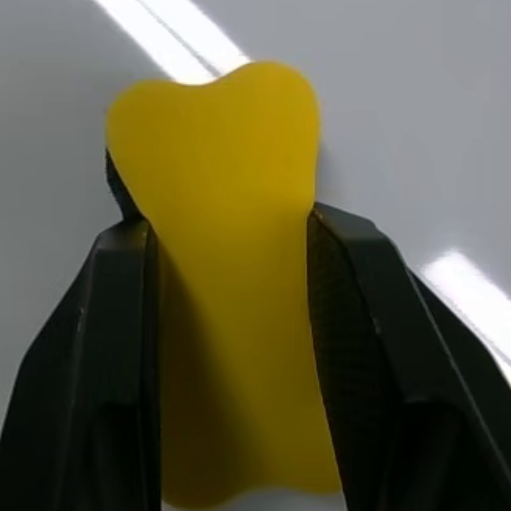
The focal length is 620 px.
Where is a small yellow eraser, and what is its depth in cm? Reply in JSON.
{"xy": [215, 159], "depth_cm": 9.6}
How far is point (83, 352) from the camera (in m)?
0.066
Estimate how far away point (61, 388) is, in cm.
6.4
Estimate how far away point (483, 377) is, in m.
0.064
